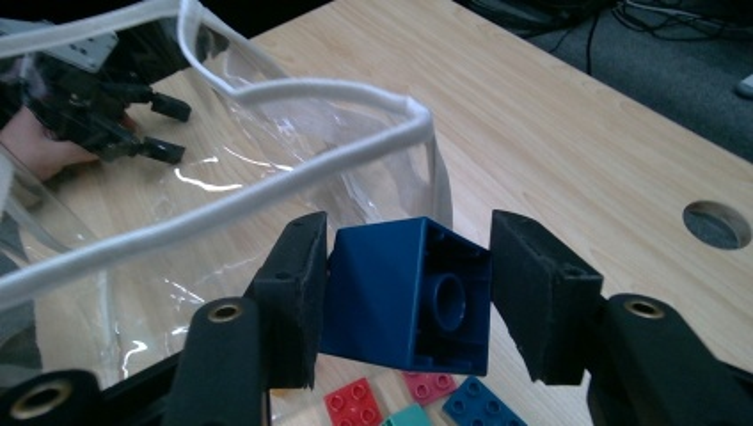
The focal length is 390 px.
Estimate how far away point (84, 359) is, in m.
0.31
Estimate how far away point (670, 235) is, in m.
0.32
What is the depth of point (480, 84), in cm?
44.7
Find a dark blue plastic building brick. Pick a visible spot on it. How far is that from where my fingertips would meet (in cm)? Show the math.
Where the fingertips would meet: at (406, 235), depth: about 11.2 cm
Dark blue plastic building brick: at (409, 286), depth: about 8.5 cm
Forward = object depth - fingertip depth = 8.5 - 11.2 = -2.7 cm
Right of the fingertips: about -0.1 cm
Down from the fingertips: about 1.0 cm
Straight-line distance = sqrt(forward^2 + right^2 + down^2) = sqrt((-2.7)^2 + (-0.1)^2 + 1.0^2) = 2.9 cm
